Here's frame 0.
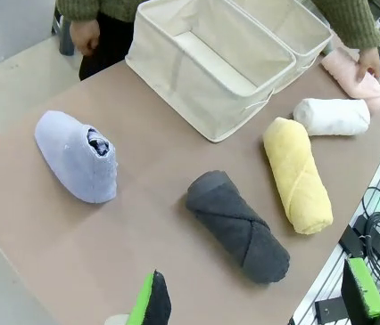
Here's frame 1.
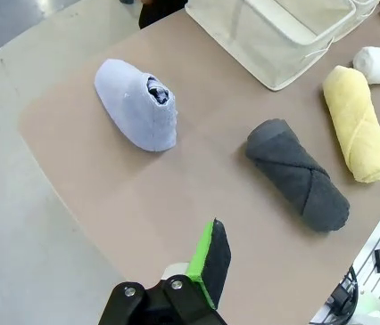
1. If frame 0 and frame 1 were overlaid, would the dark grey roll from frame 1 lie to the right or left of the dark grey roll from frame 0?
Right
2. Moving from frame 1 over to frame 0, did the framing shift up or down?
Up
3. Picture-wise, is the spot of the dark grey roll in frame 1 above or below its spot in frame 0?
Above
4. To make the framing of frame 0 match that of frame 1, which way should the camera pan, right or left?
Left
